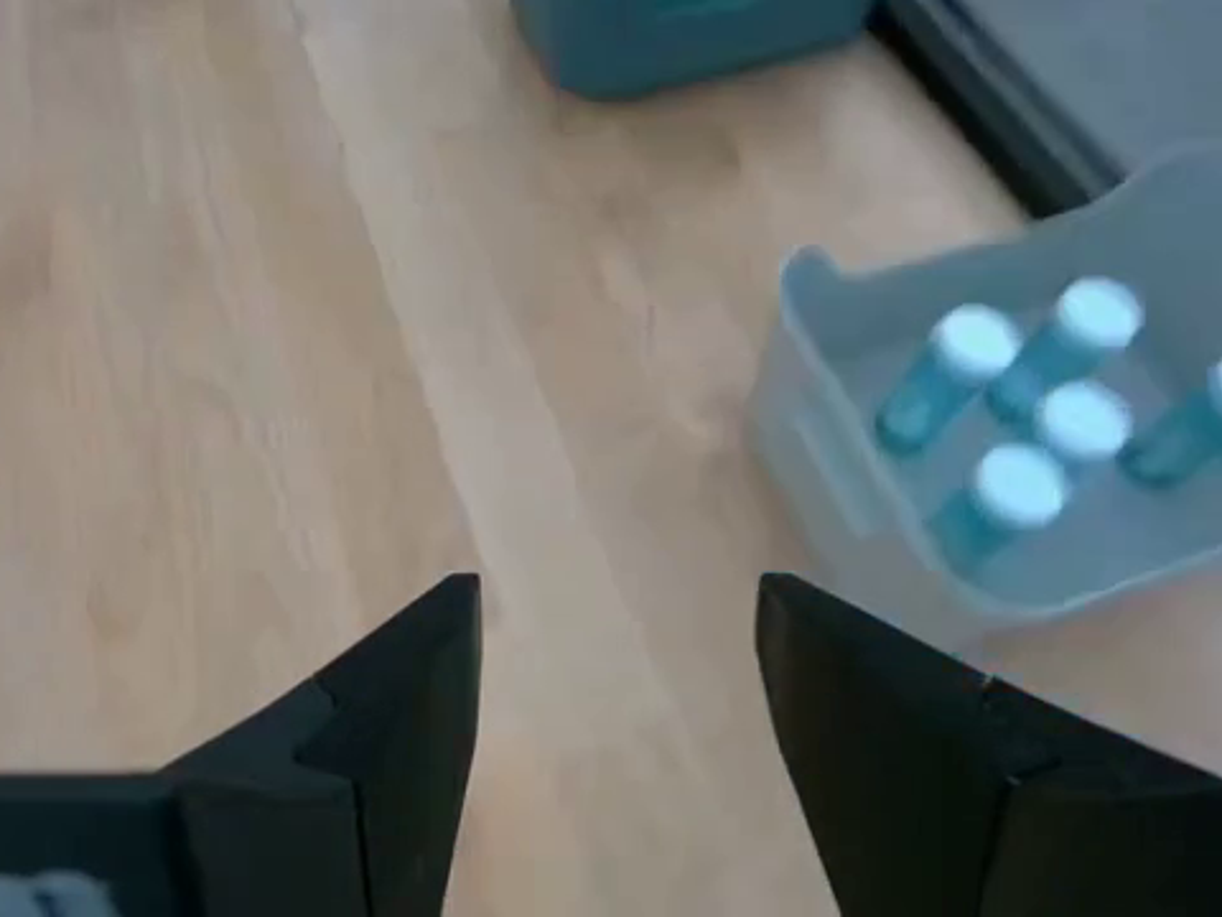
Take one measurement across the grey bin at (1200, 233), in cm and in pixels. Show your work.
Real size ≈ 14.1 cm
Opposite edges: (1023, 236), (1119, 593)
Size in the image = √((1119 − 1023)² + (593 − 236)²) = 370 px
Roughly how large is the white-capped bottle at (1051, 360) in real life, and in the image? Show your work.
Real size ≈ 6.6 cm
Opposite edges: (997, 415), (1127, 285)
Size in the image = √((1127 − 997)² + (415 − 285)²) = 184 px
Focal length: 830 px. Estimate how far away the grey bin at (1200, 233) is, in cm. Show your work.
Depth = focal length × real size / size in the image = 830 × 14.1 / 370 = 31.6 cm
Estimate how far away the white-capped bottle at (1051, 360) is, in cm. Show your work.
Depth = focal length × real size / size in the image = 830 × 6.6 / 184 = 29.8 cm
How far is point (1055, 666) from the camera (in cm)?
29.1
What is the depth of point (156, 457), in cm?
32.4
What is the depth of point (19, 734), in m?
0.275
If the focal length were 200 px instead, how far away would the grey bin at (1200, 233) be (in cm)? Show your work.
Depth = focal length × real size / size in the image = 200 × 14.1 / 370 = 7.6 cm
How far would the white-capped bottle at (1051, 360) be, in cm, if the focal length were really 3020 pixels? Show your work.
Depth = focal length × real size / size in the image = 3020 × 6.6 / 184 = 108.3 cm
